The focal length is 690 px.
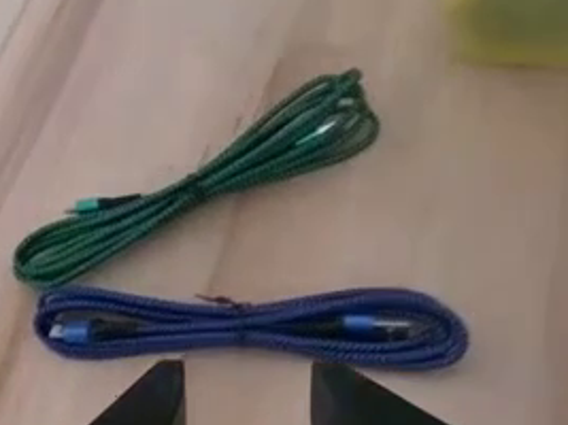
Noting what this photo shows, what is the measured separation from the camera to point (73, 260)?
0.286m

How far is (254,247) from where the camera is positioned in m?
0.285

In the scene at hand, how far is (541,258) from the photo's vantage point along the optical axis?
0.263 m

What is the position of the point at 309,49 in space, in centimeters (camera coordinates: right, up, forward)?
(1.1, 7.5, 33.1)

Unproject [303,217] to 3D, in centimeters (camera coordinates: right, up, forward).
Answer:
(0.7, -0.3, 28.8)

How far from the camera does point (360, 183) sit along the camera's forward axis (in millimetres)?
292

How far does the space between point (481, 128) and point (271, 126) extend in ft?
0.278

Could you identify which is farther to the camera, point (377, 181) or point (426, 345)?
point (377, 181)

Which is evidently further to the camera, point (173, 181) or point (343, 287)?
point (173, 181)

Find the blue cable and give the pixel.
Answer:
[247,330]

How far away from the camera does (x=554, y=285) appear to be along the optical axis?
257 millimetres

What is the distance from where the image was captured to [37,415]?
26.5 cm

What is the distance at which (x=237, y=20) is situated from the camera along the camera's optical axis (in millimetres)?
350

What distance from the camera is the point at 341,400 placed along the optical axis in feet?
0.290

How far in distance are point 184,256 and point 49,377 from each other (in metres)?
0.076

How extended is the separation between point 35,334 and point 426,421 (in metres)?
0.226

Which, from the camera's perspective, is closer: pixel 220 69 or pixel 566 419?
pixel 566 419

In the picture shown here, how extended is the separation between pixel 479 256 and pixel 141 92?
0.176m
